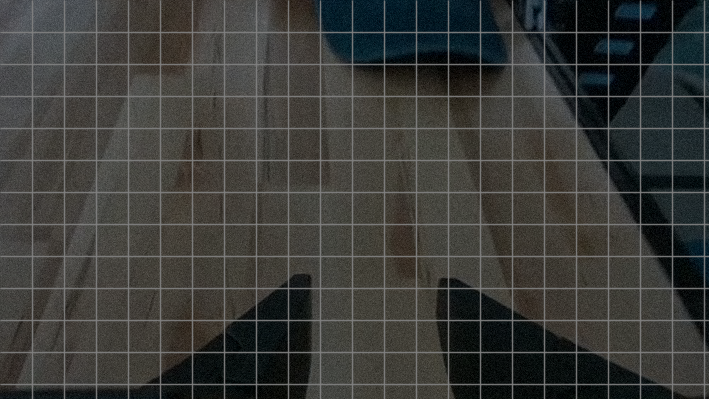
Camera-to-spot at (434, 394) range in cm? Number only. 19.6
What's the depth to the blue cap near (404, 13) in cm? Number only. 34.3
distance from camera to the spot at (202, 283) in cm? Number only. 21.8
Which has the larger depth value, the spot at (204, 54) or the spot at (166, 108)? spot at (204, 54)
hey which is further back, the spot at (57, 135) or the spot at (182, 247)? spot at (57, 135)
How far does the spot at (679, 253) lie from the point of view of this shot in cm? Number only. 26.5
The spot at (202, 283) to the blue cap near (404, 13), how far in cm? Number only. 24.3
